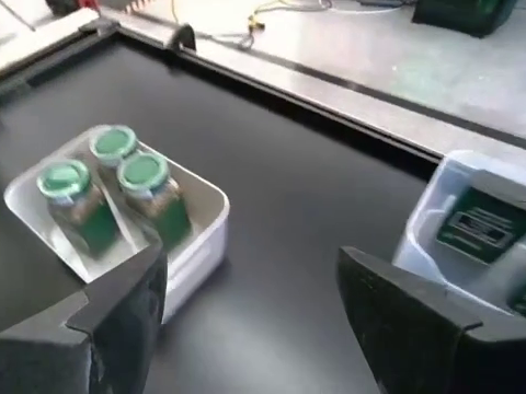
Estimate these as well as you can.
[request] How far forward must the end effector still travel before its fingertips come level with the glossy round green lid at <64, 180>? Report lengths in cm. No need to be exact.
[reply] 21 cm
[request] If the gripper were to line up with the glossy round green lid at <64, 180>, would it shift left or right?
[reply] left
